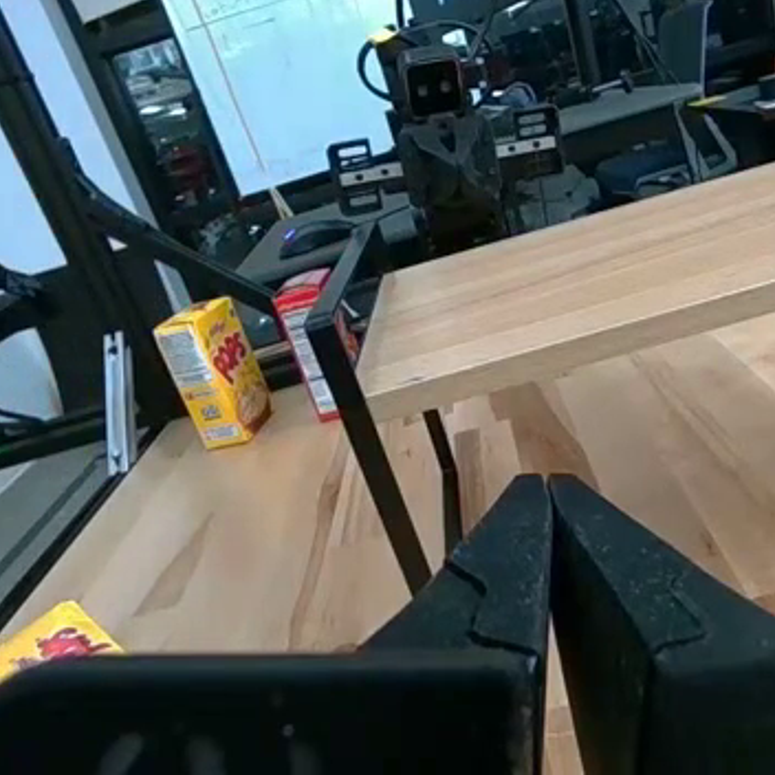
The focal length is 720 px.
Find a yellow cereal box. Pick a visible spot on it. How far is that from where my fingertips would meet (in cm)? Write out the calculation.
Where the fingertips would meet: at (554, 500), depth ≈ 10.9 cm
Yellow cereal box: at (203, 344), depth ≈ 62.4 cm
Ahead = object depth - fingertip depth = 62.4 - 10.9 = 51.5 cm
Right of the fingertips ≈ -25.7 cm
Down from the fingertips ≈ -4.9 cm
Distance = sqrt(ahead^2 + right^2 + down^2) = sqrt(51.5^2 + (-25.7)^2 + (-4.9)^2) = 57.8 cm
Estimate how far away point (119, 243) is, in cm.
73.0
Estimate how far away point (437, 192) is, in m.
0.552
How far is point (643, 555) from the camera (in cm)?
7.6
